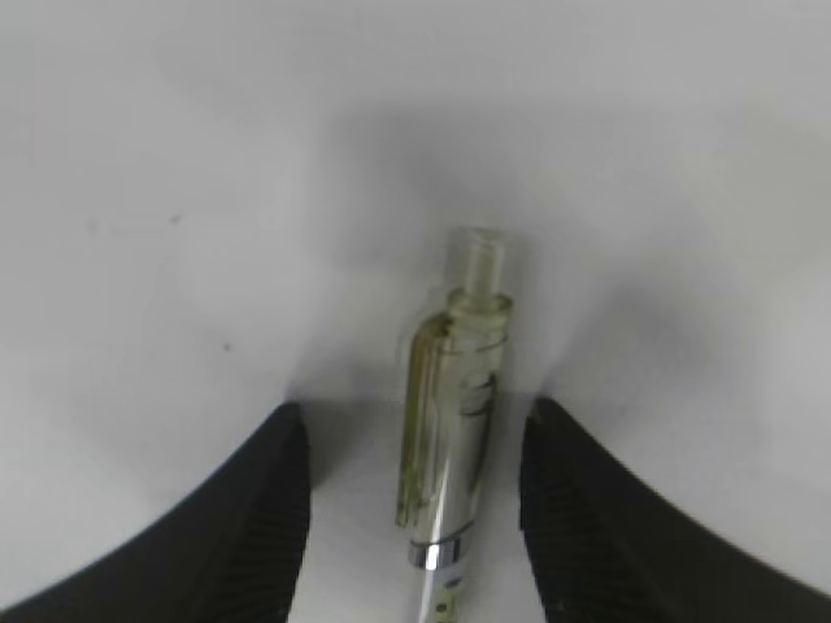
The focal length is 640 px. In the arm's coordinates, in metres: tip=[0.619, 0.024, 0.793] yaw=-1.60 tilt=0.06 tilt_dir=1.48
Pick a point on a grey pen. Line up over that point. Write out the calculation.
Grey pen: at (457, 349)
Spot straight below the gripper: (411, 420)
Offset right in the image ≈ 0.007 m
Offset up in the image ≈ 0.021 m
Image right, in the arm's axes = (cos(yaw), sin(yaw)) = (cos(-1.60), sin(-1.60)) = (-0.029, -1.000)
Image up, in the arm's axes = (-sin(yaw), cos(yaw)) = (1.000, -0.029)
Move = offset right × image right + offset up × image up = 0.007 × (-0.029, -1.000) + 0.021 × (1.000, -0.029) = (0.021, -0.008) m
New position = tip + move = (0.619, 0.024) + (0.021, -0.008) = (0.640, 0.016) m
Length of the move = √(0.021² + (-0.008)²) = 0.022 m
Lined up already (within 0.02 m)? 0.022 ≥ 0.02, so no
